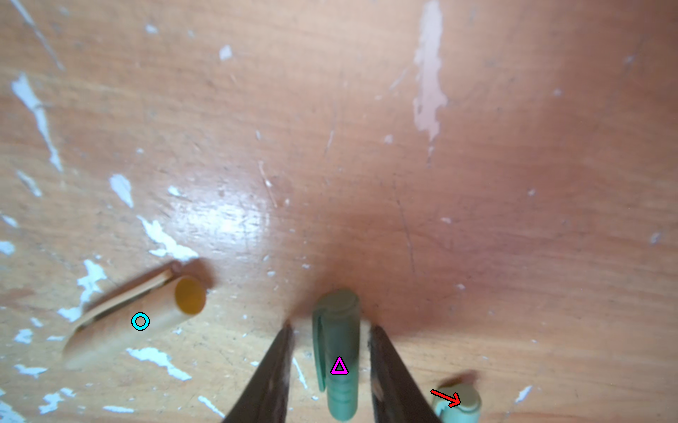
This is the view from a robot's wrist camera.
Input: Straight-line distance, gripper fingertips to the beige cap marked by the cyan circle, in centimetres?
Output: about 7 centimeters
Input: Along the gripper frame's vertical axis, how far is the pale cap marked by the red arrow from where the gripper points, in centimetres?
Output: down: 3 centimeters
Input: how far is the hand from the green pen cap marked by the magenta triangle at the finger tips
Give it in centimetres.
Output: about 1 centimeter
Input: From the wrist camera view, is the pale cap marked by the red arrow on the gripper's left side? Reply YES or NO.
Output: NO
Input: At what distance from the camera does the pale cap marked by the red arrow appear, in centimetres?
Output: about 10 centimeters
